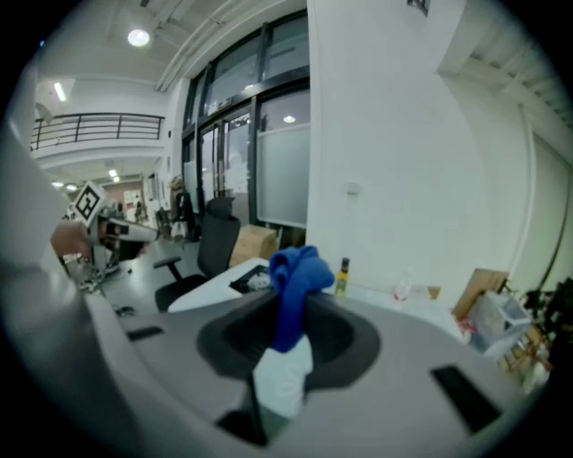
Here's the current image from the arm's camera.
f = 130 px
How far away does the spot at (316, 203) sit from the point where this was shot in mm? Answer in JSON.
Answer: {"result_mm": 1175}
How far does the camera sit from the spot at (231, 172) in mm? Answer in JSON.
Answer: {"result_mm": 2070}
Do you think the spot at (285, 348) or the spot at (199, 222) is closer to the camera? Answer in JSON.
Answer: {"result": "spot at (285, 348)"}
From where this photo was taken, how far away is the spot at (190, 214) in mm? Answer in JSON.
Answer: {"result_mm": 2356}
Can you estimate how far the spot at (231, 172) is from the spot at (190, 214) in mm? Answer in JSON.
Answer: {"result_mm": 1262}
